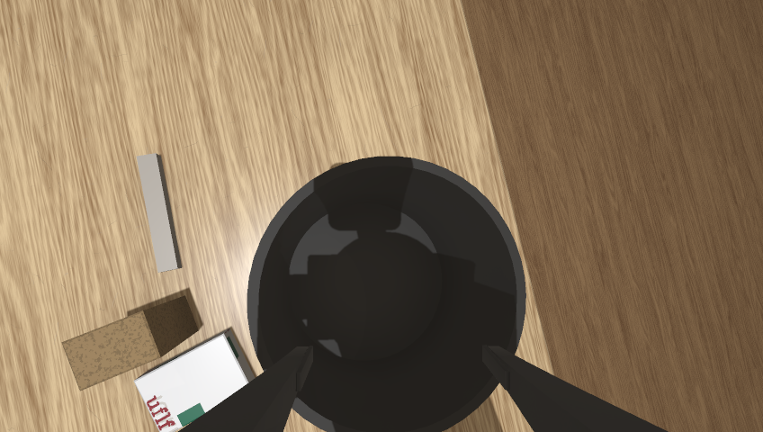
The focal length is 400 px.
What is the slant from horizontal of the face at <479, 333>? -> 86 deg
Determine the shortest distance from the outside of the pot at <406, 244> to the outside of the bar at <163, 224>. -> 2.4 inches
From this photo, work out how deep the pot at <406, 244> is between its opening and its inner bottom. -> 3.6 inches
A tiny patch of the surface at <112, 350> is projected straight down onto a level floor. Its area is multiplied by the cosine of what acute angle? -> 0 deg
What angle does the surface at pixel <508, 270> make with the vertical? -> 2 deg
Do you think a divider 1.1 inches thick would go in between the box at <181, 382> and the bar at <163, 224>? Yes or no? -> yes
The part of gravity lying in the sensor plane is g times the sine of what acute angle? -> 11 deg
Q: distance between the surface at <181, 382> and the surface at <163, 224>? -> 3.7 inches
